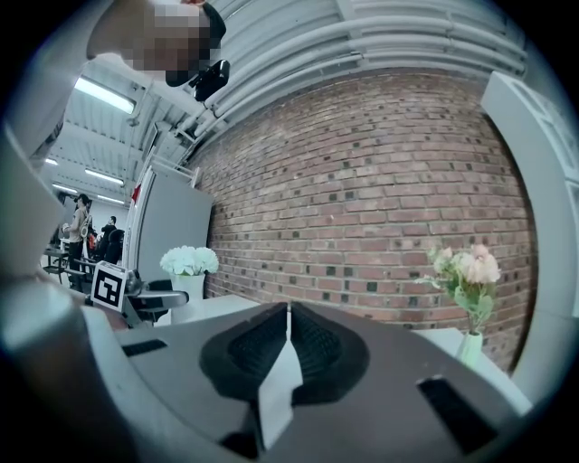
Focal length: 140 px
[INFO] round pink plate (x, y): no round pink plate visible
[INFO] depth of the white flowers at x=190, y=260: 8.8 inches
